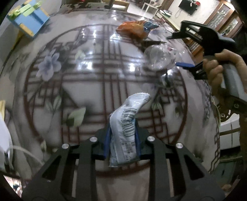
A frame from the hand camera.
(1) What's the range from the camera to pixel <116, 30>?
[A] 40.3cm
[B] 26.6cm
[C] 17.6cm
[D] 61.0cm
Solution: [B]
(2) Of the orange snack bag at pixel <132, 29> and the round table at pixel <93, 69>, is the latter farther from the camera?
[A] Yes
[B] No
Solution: [B]
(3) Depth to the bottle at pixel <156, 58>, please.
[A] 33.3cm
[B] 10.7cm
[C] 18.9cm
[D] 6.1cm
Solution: [C]
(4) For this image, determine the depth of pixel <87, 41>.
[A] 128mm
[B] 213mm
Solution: [B]
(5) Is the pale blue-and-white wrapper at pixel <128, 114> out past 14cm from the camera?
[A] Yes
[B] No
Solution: [B]
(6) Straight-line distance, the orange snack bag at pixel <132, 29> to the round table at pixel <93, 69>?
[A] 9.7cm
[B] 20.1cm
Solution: [B]
